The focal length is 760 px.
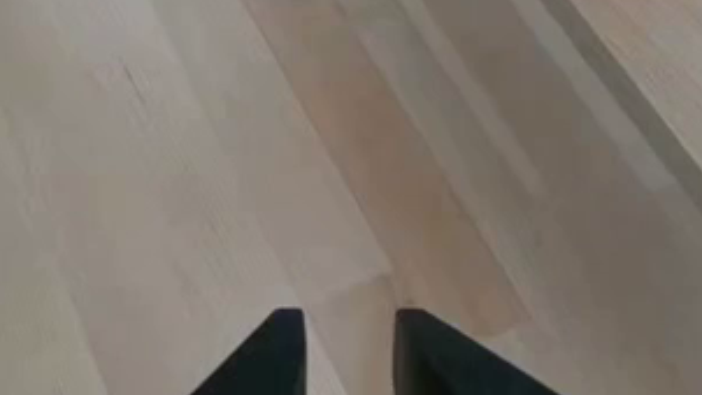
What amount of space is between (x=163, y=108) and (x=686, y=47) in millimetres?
239

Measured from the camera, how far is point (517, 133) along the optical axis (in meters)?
0.406

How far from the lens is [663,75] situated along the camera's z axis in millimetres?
242

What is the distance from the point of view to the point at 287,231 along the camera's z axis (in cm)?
36.0

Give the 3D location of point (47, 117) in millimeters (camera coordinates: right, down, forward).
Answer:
(-152, -40, 367)

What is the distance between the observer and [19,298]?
0.323 meters

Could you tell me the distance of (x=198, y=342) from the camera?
1.077ft

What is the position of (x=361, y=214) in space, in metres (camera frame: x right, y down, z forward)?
(0.004, 0.009, 0.370)

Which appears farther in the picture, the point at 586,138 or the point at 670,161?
the point at 586,138

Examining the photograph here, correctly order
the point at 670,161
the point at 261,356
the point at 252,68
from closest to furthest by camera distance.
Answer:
the point at 261,356
the point at 670,161
the point at 252,68

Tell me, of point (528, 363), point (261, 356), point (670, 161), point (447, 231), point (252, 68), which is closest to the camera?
point (261, 356)

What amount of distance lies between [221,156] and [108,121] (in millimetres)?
60

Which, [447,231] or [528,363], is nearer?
[528,363]

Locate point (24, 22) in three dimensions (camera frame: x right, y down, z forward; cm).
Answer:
(-17.5, -9.4, 39.1)

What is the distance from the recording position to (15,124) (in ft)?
1.187

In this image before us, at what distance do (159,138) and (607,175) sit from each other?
0.229 meters

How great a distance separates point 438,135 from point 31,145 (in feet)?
0.671

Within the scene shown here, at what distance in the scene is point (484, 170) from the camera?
392 mm

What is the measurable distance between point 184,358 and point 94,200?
8.9 centimetres

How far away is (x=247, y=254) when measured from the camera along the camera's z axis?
0.351 metres

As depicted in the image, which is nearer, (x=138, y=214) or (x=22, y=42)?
(x=138, y=214)

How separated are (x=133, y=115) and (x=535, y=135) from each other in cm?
20.7

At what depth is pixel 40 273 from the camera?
330 millimetres
